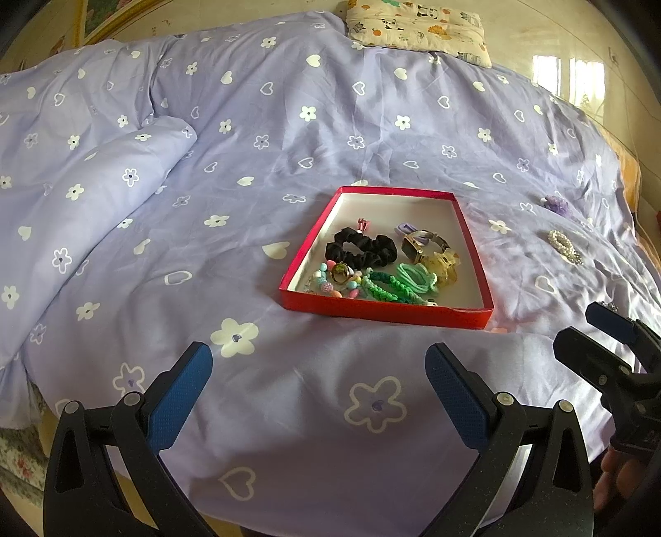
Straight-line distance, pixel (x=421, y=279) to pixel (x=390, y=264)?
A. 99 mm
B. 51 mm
B. 51 mm
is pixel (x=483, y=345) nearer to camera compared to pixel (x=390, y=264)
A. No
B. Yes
B. Yes
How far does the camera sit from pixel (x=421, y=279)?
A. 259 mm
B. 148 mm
A. 259 mm
